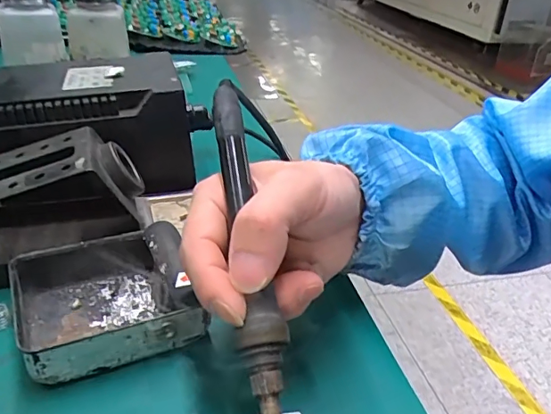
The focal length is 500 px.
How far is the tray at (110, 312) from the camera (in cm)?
27.0
